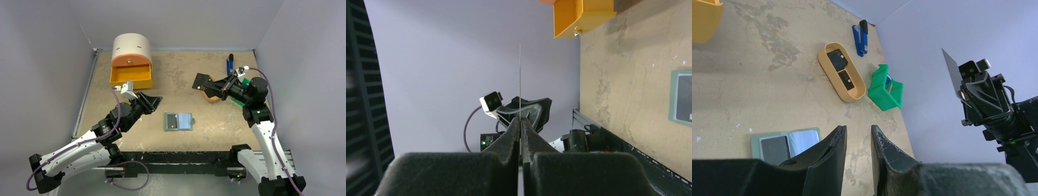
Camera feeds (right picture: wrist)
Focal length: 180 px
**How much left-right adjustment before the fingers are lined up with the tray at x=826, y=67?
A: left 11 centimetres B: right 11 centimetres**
A

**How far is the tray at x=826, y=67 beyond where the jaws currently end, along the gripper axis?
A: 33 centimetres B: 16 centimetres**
A

